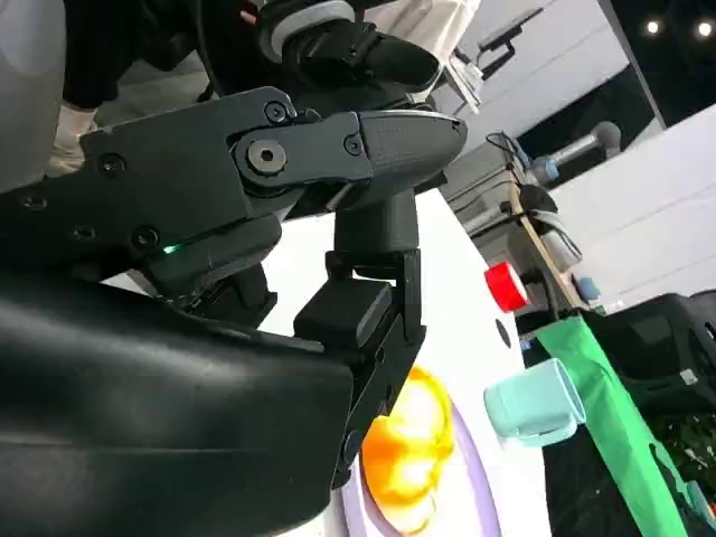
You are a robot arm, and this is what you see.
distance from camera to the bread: 0.268 m
